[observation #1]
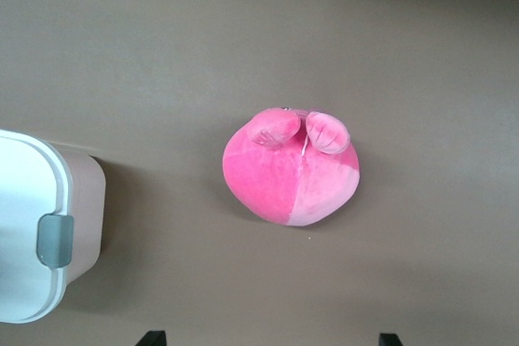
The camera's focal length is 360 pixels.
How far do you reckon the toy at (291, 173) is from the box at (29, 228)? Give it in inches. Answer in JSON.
{"result_in": 12.6}
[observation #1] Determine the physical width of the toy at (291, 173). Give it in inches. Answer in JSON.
{"result_in": 7.3}
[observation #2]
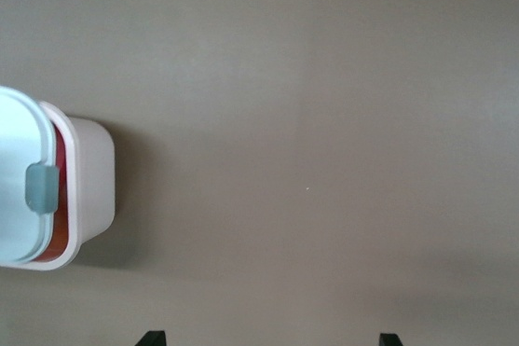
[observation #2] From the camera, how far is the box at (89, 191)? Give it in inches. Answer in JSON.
{"result_in": 20.7}
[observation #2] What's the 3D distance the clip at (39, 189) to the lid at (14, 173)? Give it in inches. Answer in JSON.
{"result_in": 1.7}
